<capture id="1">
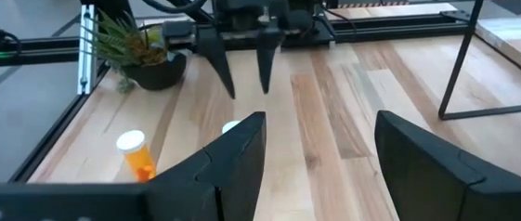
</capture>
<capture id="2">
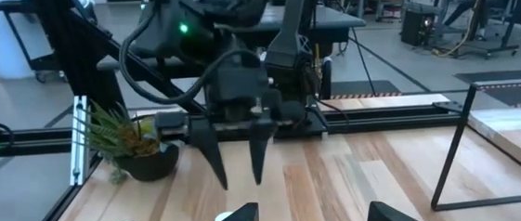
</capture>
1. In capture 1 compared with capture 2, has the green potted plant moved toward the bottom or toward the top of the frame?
Toward the top.
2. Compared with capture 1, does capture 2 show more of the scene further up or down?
Up.
